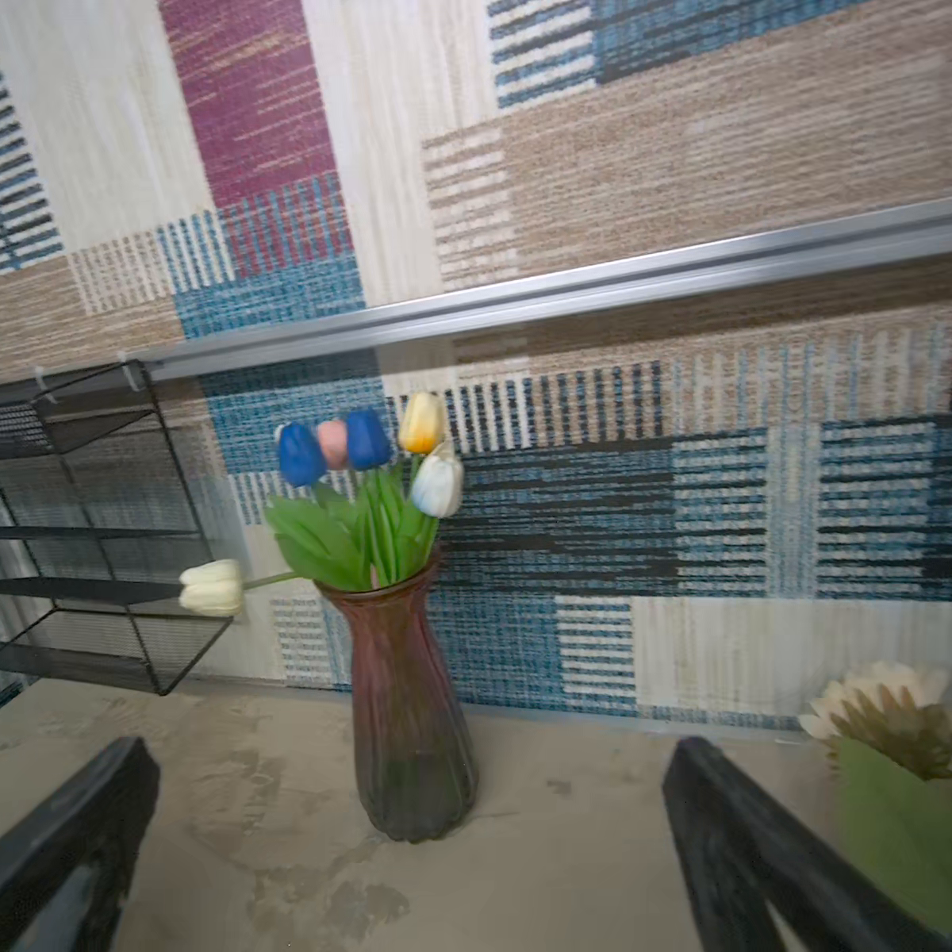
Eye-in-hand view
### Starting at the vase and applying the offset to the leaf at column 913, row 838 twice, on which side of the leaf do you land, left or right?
right

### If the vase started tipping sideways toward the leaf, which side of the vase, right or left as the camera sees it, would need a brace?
right

